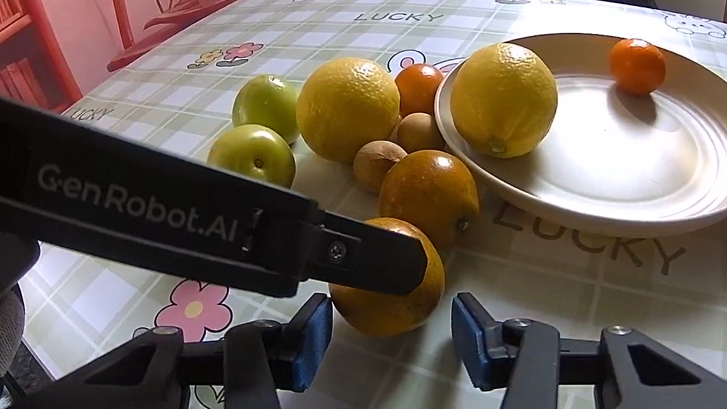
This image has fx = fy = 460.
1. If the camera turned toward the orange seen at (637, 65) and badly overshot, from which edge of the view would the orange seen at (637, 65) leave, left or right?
Left
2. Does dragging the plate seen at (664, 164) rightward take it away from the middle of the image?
Yes
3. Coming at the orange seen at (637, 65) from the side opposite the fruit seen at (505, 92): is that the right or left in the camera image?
Right
